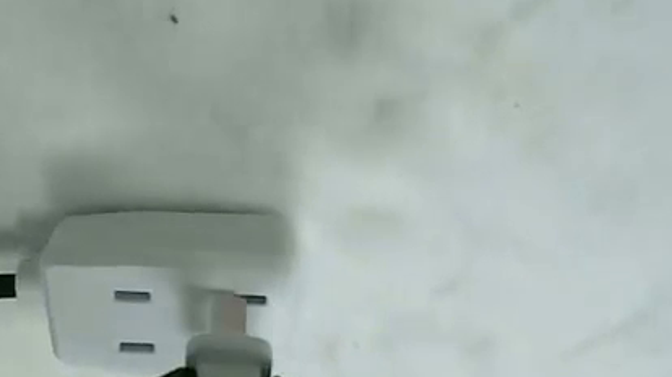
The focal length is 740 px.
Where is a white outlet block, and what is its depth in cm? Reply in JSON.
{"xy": [129, 278], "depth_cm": 14.7}
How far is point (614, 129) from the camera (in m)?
0.144
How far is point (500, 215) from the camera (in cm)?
15.4
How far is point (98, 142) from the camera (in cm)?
15.4
